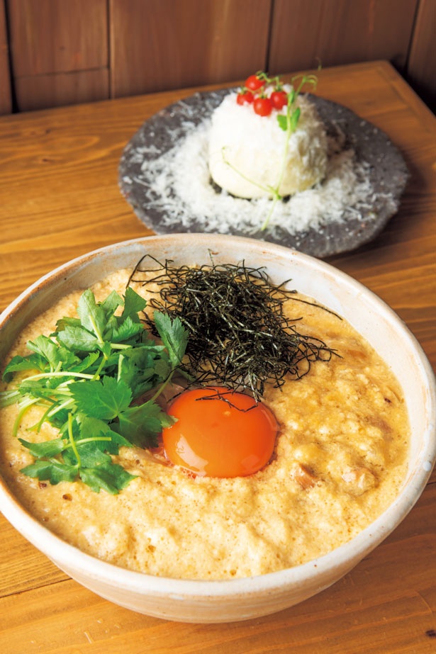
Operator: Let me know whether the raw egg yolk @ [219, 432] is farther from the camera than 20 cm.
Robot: Yep
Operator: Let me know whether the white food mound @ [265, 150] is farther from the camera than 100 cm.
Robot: Nope
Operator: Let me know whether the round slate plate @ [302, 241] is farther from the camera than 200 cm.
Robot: Nope
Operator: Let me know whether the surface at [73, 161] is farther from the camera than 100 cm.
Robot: Nope
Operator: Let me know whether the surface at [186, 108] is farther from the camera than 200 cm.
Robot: Nope
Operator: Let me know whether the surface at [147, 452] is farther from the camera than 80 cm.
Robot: Nope
